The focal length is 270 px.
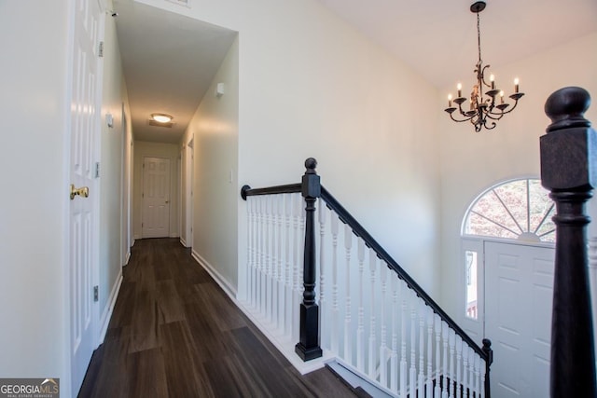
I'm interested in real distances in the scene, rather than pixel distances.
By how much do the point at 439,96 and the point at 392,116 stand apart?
1342mm

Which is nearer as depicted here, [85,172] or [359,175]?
[85,172]

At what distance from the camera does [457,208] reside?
4199 millimetres

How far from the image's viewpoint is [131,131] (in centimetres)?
528

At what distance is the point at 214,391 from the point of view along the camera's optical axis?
4.24 feet

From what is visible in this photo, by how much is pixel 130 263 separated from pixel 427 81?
5198mm

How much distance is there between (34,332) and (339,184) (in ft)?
8.87

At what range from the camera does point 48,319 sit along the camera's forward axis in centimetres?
93

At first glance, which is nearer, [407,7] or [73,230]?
[73,230]

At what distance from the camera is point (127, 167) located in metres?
4.08

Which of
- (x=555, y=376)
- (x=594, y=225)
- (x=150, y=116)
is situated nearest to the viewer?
(x=555, y=376)

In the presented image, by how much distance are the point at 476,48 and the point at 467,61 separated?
10.2 inches

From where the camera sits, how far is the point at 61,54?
100cm

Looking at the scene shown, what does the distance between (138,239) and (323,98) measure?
18.2ft

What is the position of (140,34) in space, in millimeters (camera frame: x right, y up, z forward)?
(-1488, 1545, 2557)

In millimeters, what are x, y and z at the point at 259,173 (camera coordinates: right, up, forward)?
(-360, 234, 2529)

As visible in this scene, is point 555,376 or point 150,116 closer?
point 555,376

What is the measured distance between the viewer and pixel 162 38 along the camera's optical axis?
2.62 metres

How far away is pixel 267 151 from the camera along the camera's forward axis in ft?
8.46

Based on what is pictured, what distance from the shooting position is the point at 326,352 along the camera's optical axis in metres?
1.59

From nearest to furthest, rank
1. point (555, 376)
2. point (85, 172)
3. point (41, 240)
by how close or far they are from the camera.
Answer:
1. point (555, 376)
2. point (41, 240)
3. point (85, 172)

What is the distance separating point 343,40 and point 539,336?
433 centimetres

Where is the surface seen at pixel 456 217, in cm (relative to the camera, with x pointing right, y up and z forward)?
(245, -29, 420)
